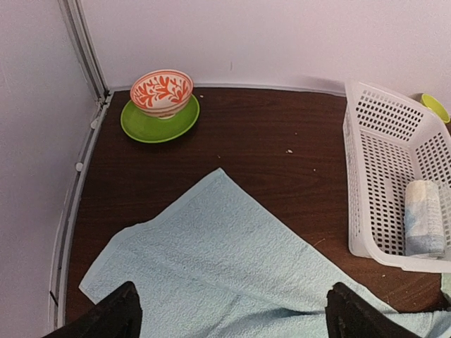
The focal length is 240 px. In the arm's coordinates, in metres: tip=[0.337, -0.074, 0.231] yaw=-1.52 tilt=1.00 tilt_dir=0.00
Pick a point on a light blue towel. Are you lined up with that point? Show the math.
Light blue towel: at (216, 269)
Where the gripper would land if lowered vertically: (220, 307)
Offset right in the image ≈ -0.005 m
Offset up in the image ≈ 0.050 m
Image right, in the arm's axes = (cos(yaw), sin(yaw)) = (cos(-1.52), sin(-1.52)) = (0.051, -0.999)
Image up, in the arm's axes = (-sin(yaw), cos(yaw)) = (0.999, 0.051)
Move = offset right × image right + offset up × image up = -0.005 × (0.051, -0.999) + 0.050 × (0.999, 0.051) = (0.050, 0.008) m
New position = tip + move = (0.337, -0.074) + (0.050, 0.008) = (0.387, -0.066) m
Length of the move = √(0.050² + 0.008²) = 0.051 m
Lined up (within 0.02 m)? 0.051 ≥ 0.02, so no
